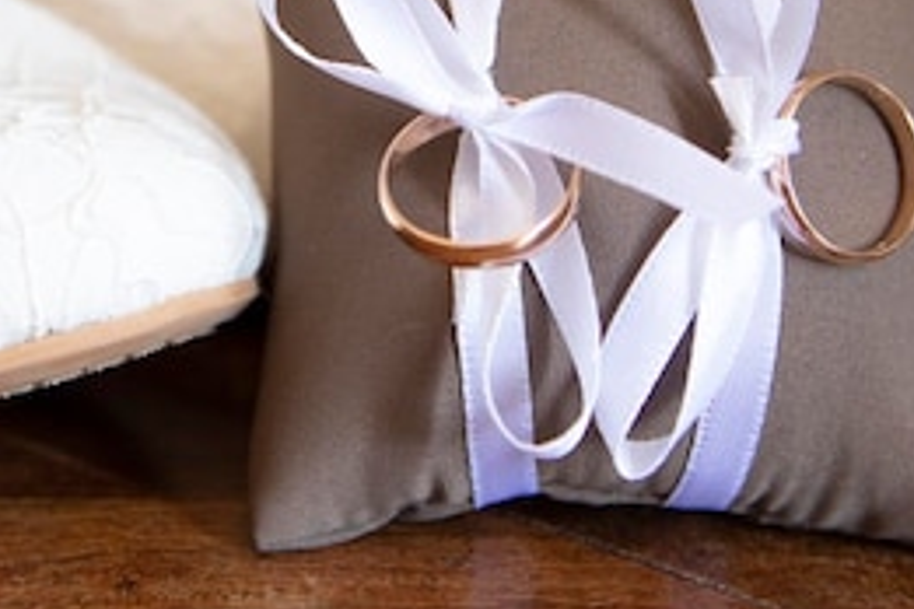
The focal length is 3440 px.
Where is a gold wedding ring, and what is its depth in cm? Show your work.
Location: (453, 246)
Endpoints: (379, 173), (551, 243)
Span in the image = √((551 − 379)² + (243 − 173)²) = 186 px
True span ≈ 1.9 cm
Distance = focal length × true span / span in the image = 3440 × 1.9 / 186 = 35.1 cm
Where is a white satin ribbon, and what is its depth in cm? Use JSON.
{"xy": [607, 141], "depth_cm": 34.6}
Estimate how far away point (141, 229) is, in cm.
35.6
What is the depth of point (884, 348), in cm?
35.6
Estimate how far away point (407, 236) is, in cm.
34.6
